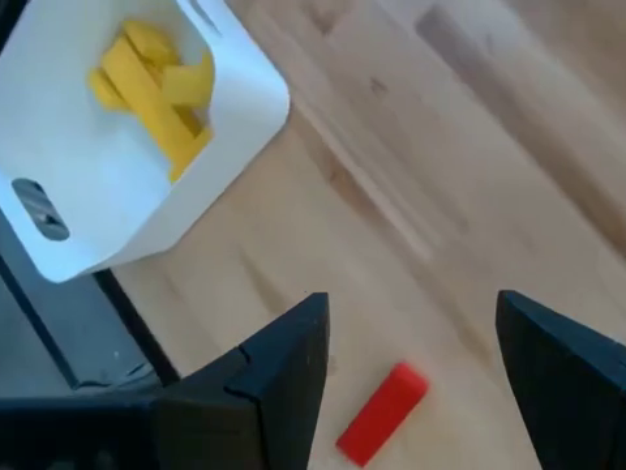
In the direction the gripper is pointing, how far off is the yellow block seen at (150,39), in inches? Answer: Around 8.9 in
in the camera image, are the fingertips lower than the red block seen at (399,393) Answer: No
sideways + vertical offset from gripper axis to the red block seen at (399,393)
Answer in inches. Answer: Right by 0.1 in and down by 5.1 in
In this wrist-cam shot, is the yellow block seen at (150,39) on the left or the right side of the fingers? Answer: Left
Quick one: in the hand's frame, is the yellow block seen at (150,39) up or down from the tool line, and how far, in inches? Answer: Up by 3.2 in
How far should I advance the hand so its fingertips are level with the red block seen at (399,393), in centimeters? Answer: Around 11.8 cm
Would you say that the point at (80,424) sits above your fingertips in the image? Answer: No
